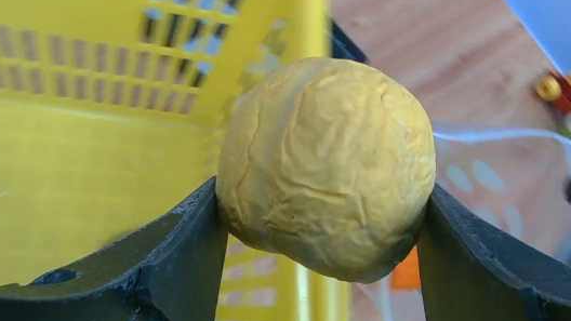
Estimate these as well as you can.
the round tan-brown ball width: 5.4 centimetres
